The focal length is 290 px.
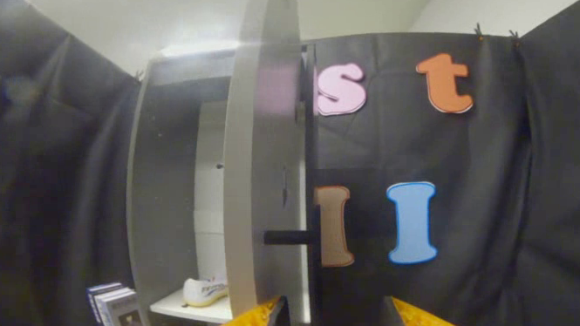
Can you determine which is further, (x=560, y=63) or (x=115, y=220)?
(x=115, y=220)

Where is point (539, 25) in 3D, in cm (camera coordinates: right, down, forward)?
(81.8, -60.1, 59.2)

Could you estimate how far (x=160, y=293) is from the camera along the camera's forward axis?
0.559 meters

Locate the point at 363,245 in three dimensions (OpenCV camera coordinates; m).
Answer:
(0.229, 0.302, 0.855)

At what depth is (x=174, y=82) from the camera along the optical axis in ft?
1.958

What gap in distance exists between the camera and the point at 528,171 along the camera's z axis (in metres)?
0.698

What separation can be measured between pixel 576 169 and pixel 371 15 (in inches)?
78.96

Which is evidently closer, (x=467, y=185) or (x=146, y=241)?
(x=146, y=241)

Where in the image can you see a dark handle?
(287,238)

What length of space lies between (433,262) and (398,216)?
0.712ft

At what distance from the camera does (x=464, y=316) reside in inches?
28.22

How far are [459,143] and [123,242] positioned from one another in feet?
4.663

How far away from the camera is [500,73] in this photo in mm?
774

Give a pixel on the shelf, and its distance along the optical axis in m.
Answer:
(206,314), 0.497 m

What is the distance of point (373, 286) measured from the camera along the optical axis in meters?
0.832

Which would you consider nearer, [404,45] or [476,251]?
[476,251]

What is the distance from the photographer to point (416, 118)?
0.854 metres

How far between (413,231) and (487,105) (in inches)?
22.15

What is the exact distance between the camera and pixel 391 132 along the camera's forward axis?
86.5cm
